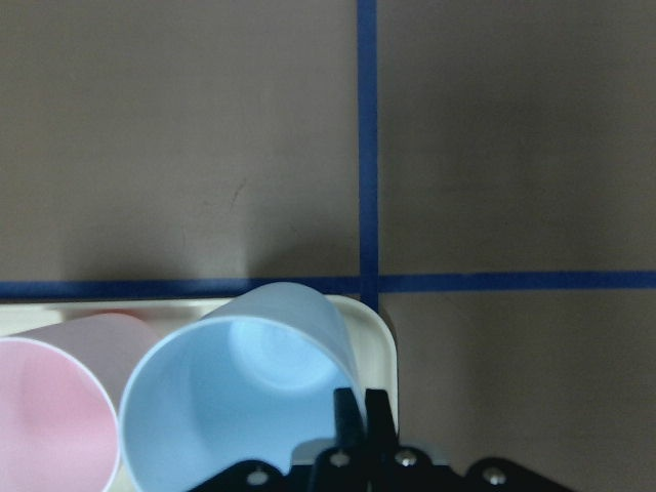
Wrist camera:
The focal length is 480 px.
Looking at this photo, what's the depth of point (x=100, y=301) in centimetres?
About 25.8 cm.

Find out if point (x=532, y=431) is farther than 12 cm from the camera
Yes.

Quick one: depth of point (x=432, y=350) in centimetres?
About 25.9 cm.

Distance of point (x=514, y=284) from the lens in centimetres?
About 25.4 cm.

